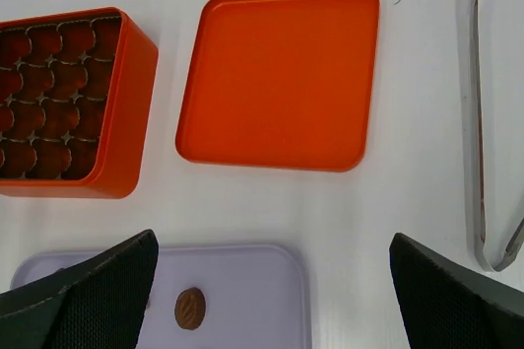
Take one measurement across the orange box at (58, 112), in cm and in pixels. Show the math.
Real size ≈ 19.1 cm
Opposite edges: (57, 195), (61, 14)
Size in the image = √((61 - 57)² + (195 - 14)²) = 181 px
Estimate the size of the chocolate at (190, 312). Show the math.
Real size ≈ 3.4 cm
Opposite edges: (190, 289), (190, 329)
Size in the image = 329 - 289 = 40 px
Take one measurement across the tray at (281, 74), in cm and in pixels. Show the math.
Real size ≈ 18.8 cm
Opposite edges: (190, 67), (371, 80)
Size in the image = √((371 - 190)² + (80 - 67)²) = 181 px
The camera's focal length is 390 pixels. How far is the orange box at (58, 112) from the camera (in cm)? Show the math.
Distance from the camera = focal length · real size / size in the image = 390 · 19.1 / 181 = 41.2 cm
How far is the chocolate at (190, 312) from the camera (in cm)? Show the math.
Distance from the camera = focal length · real size / size in the image = 390 · 3.4 / 40 = 33.1 cm
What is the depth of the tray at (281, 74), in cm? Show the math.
Distance from the camera = focal length · real size / size in the image = 390 · 18.8 / 181 = 40.5 cm
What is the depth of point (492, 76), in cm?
32.6
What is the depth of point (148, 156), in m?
0.399
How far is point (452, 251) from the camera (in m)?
0.304
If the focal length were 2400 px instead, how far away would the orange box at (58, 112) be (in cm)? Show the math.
Distance from the camera = focal length · real size / size in the image = 2400 · 19.1 / 181 = 253.3 cm
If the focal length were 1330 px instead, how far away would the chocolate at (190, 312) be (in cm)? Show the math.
Distance from the camera = focal length · real size / size in the image = 1330 · 3.4 / 40 = 113.0 cm
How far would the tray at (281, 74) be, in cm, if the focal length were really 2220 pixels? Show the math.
Distance from the camera = focal length · real size / size in the image = 2220 · 18.8 / 181 = 230.6 cm
